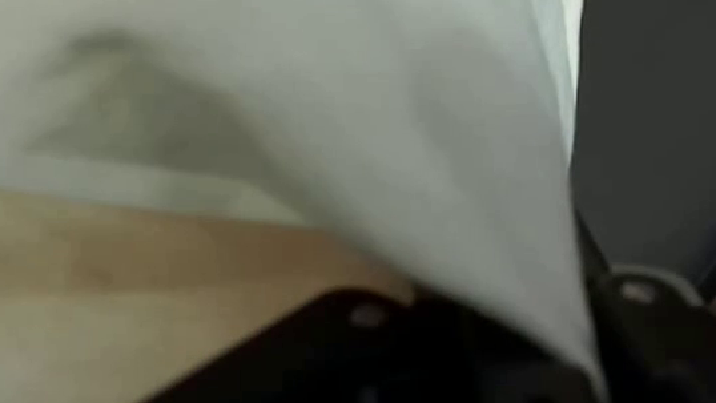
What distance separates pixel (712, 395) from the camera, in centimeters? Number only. 10.0
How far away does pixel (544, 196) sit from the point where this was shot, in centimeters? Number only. 15.4
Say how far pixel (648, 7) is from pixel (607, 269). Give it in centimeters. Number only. 166.2
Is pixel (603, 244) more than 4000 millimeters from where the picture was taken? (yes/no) no
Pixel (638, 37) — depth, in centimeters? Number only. 171.8
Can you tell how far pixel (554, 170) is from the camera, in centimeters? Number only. 15.6
